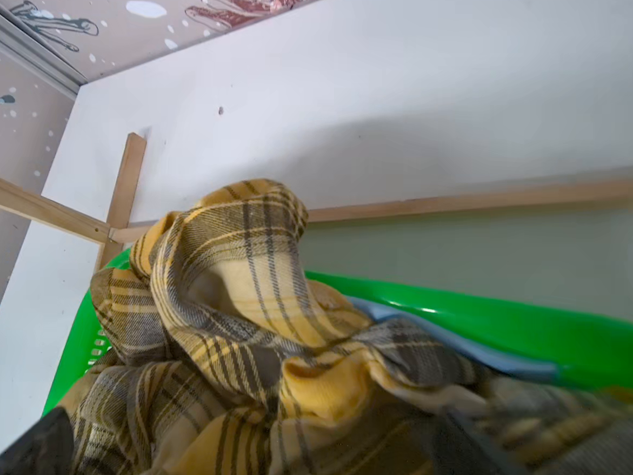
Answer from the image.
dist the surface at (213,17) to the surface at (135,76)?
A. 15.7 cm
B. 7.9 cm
A
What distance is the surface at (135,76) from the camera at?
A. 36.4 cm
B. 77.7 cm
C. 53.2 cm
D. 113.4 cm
C
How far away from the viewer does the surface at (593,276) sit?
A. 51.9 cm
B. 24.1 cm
B
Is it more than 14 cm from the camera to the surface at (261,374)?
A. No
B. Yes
B
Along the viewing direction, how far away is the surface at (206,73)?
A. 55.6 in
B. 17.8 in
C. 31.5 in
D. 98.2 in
B
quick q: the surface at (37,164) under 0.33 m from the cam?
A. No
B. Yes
A
